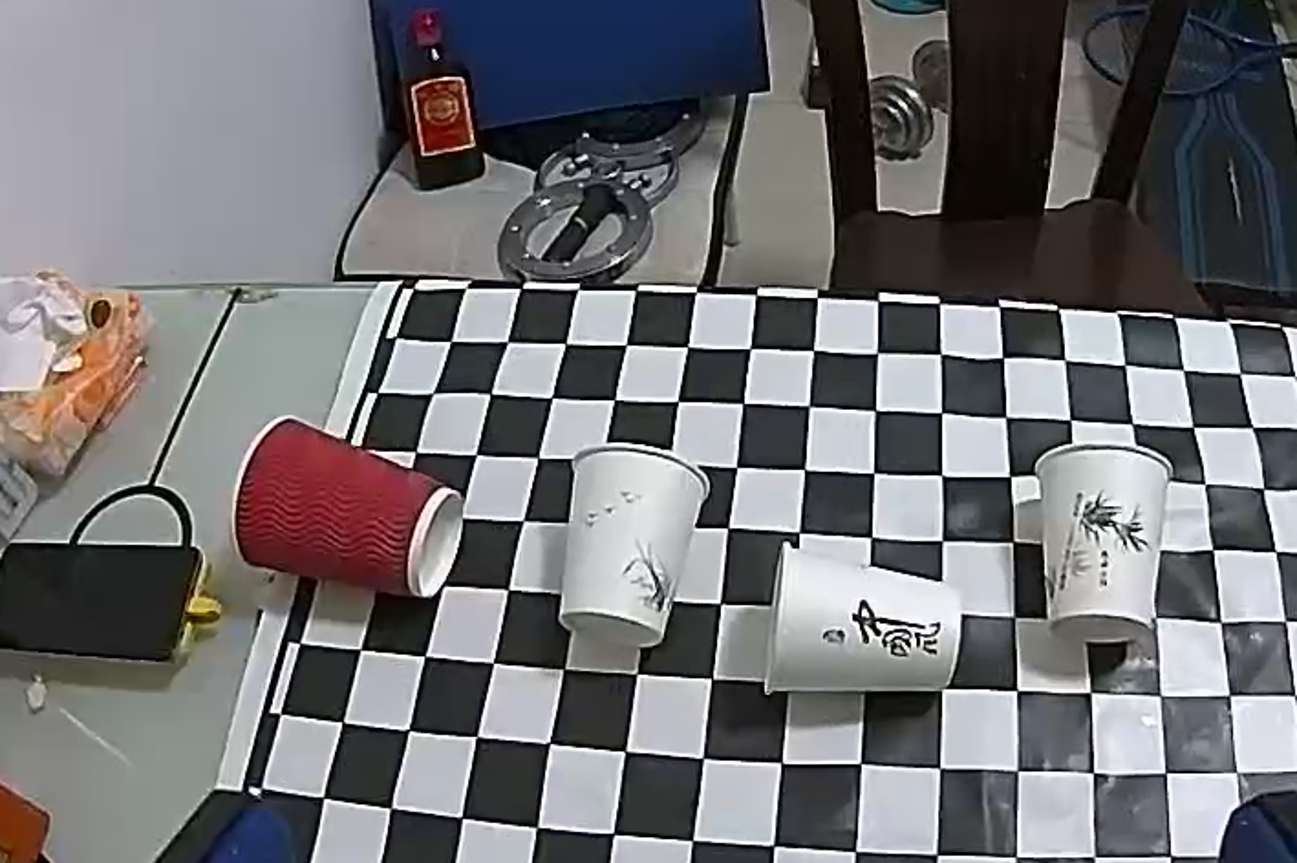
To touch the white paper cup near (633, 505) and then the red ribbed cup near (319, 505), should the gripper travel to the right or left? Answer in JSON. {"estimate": "left"}
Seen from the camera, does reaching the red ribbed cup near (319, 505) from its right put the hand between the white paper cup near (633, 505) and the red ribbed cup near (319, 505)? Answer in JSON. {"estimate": "yes"}
